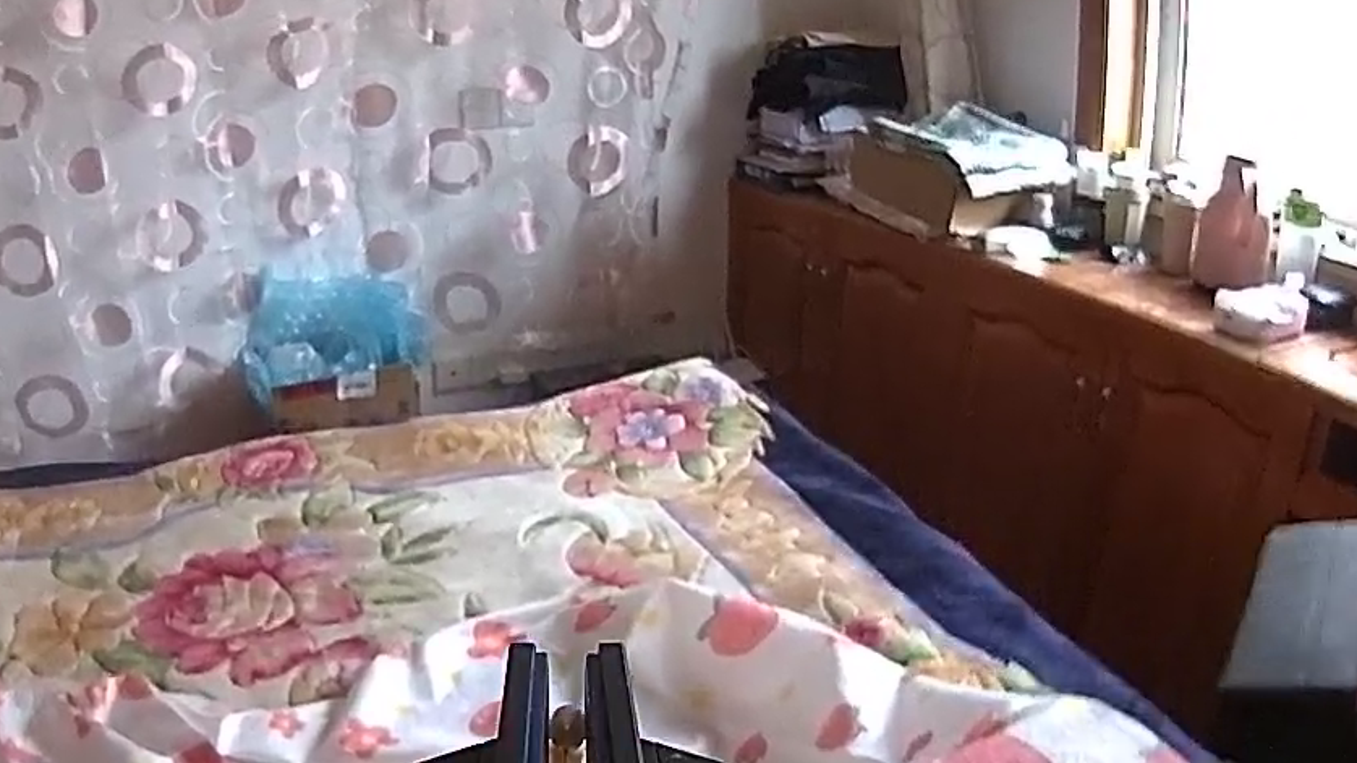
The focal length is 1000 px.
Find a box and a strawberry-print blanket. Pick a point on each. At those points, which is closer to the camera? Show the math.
Box: at (366, 396), depth ≈ 193.7 cm
Strawberry-print blanket: at (141, 695), depth ≈ 90.6 cm
Compare the depths: 90.6 < 193.7
Answer: strawberry-print blanket
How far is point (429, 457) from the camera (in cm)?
141.8
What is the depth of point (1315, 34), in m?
1.378
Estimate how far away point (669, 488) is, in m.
1.373
